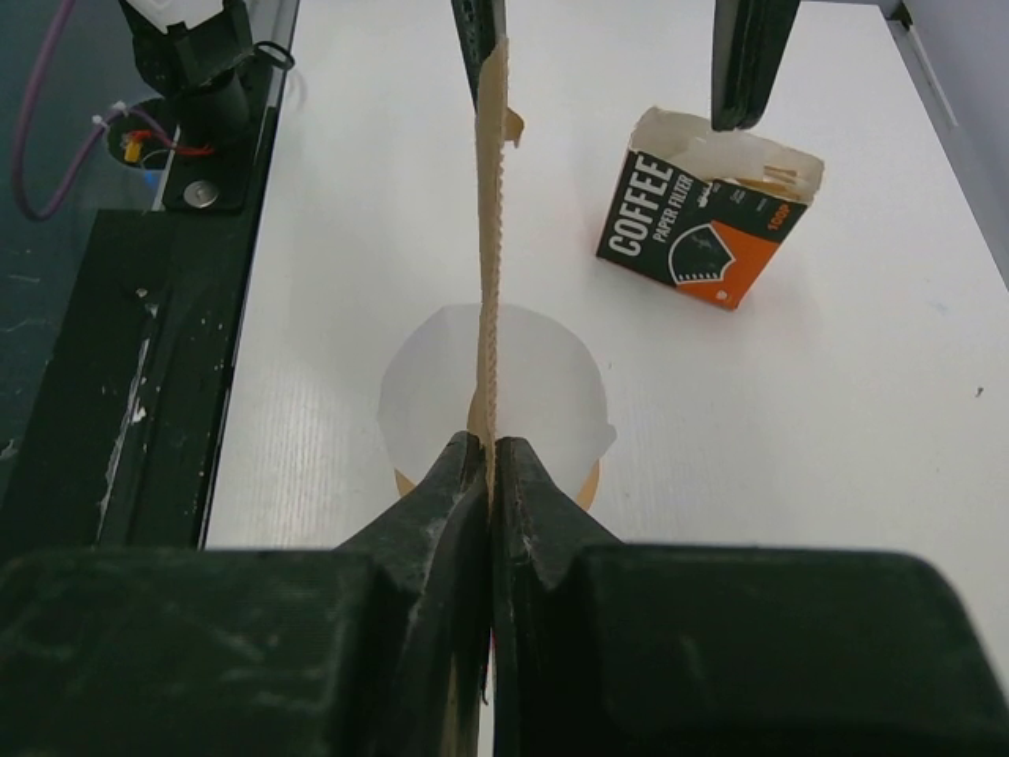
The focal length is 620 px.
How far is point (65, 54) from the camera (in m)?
0.619
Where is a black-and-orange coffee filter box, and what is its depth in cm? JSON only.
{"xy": [710, 201], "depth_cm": 45.5}
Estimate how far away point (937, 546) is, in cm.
46.6
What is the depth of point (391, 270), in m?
0.538
